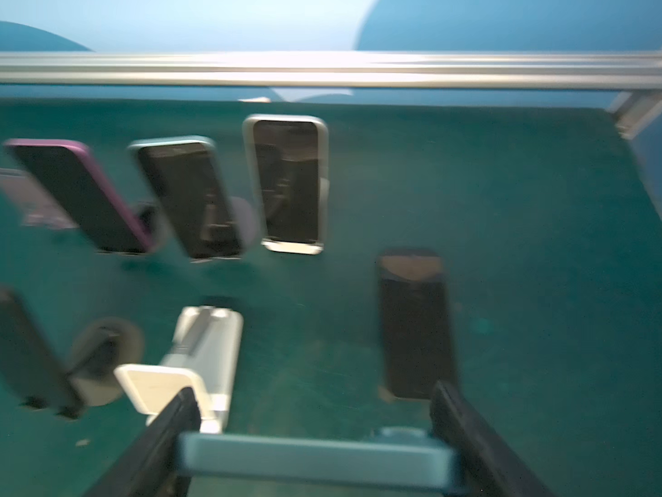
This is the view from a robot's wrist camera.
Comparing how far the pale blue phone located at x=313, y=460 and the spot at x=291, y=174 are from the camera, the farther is the spot at x=291, y=174.
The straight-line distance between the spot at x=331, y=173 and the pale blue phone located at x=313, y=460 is 15.3 inches.
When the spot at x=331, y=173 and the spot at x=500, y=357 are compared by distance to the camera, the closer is the spot at x=500, y=357.
